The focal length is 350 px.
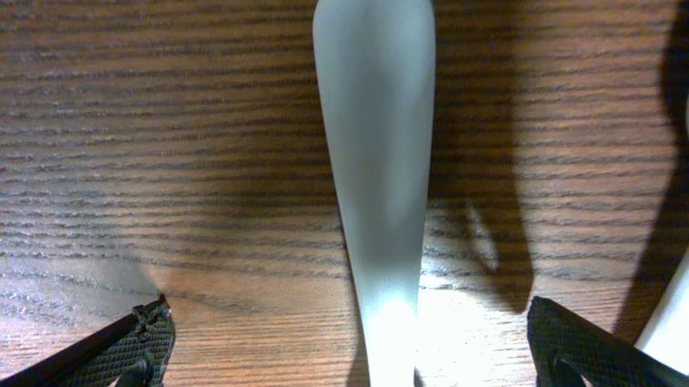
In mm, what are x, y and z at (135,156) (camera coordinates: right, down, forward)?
(-46, -8, 77)

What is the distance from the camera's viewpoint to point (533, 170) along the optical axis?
8.2cm

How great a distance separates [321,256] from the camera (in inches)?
3.53

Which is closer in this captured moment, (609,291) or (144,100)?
(144,100)

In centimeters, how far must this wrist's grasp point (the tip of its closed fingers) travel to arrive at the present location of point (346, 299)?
0.6

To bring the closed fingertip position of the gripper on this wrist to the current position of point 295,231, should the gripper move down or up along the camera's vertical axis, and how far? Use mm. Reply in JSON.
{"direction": "up", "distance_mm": 25}

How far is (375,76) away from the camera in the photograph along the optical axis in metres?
0.06

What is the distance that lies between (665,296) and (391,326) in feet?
0.24

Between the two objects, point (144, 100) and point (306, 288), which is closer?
point (144, 100)

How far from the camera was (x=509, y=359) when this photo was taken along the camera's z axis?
4.29 inches

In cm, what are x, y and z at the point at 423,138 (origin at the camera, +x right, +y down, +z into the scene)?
(1.7, -1.1, 7.0)

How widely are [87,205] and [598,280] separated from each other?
0.13 metres

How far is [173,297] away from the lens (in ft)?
0.30

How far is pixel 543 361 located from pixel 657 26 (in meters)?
0.08

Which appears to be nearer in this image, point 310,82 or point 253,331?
point 310,82

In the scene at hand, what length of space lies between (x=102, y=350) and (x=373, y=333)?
0.06 metres

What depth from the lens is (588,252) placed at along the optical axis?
0.09 m

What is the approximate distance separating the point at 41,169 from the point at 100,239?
0.066ft

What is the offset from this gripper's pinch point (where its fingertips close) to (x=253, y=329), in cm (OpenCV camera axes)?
(-2.5, 0.4, 0.4)

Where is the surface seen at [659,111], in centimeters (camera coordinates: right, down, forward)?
(7.1, -1.8, 7.8)

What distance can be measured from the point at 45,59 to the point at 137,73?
0.056 ft

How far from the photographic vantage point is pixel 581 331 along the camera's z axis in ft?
0.24

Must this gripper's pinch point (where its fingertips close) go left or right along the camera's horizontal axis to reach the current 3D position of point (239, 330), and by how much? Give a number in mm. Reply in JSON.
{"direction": "left", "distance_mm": 29}

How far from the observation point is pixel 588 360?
71mm

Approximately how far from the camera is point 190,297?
9.3 cm
